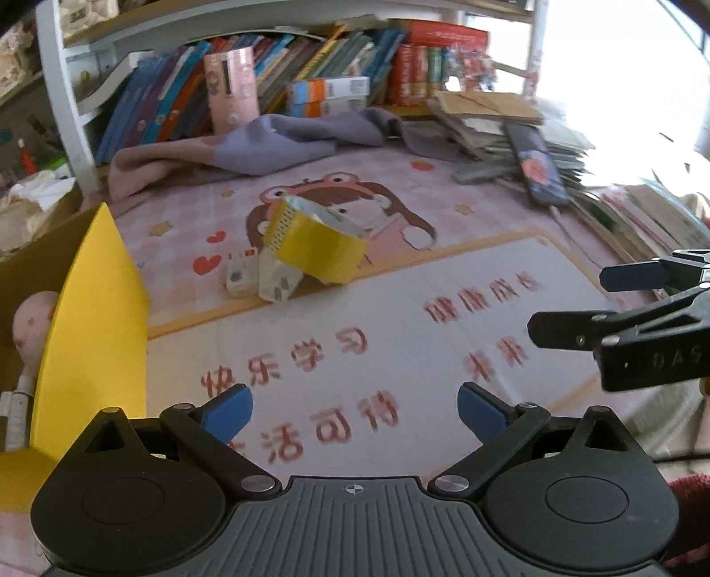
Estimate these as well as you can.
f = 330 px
<question>Distance between the spot at pixel (304, 35) and the spot at pixel (439, 112) please
A: 11.6 in
B: 33.7 in
C: 19.8 in</question>
<answer>A</answer>
<question>depth of the spot at pixel (304, 35)
A: 53.2 in
B: 17.7 in
C: 30.6 in
D: 92.3 in</question>
<answer>B</answer>
<question>how far away is the spot at pixel (439, 112) from the camera in this shot
A: 20.8 in
B: 32.1 in</question>
<answer>A</answer>
<question>Range to the spot at pixel (116, 425)?
A: 2.8 in
B: 5.1 in
C: 1.6 in</question>
<answer>A</answer>
<question>Need to know how much deeper the spot at pixel (531, 409) is than the spot at pixel (485, 459).
A: 1.8 in
B: 0.4 in
C: 0.8 in</question>
<answer>C</answer>
<question>For this image, determine the depth of the spot at pixel (233, 512).
A: 1.0 in
B: 2.0 in</question>
<answer>B</answer>
<question>How far away does the spot at pixel (96, 215) sit from the point where this was shot?
A: 1.6 in
B: 0.7 in
C: 7.5 in
D: 3.4 in</question>
<answer>C</answer>
